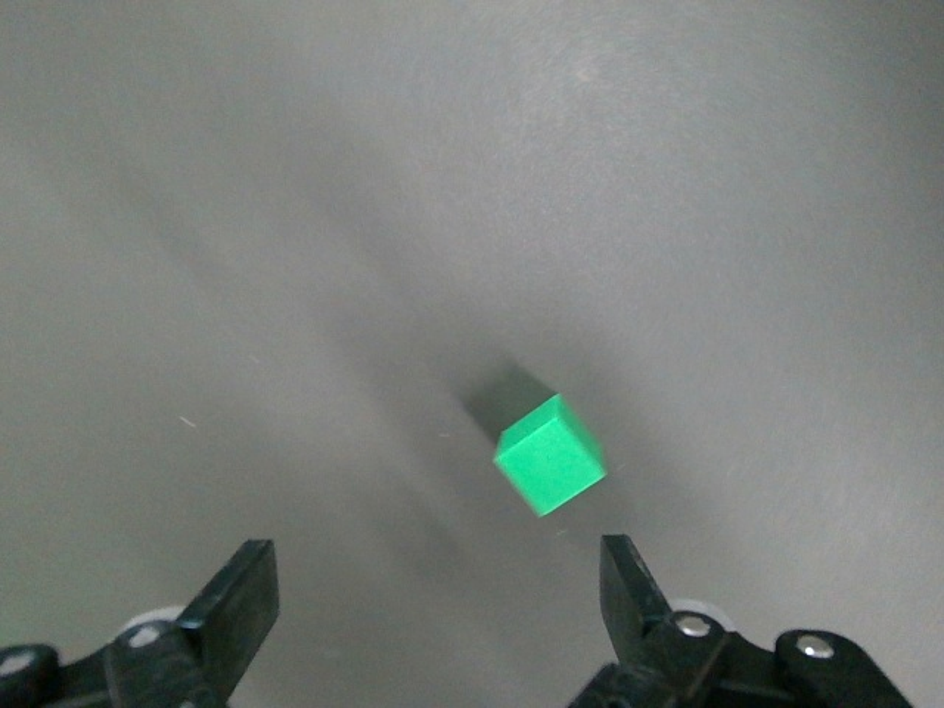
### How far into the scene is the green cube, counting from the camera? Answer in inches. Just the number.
9.7

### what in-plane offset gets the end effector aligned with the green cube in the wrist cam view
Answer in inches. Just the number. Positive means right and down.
(+1.6, -0.5)

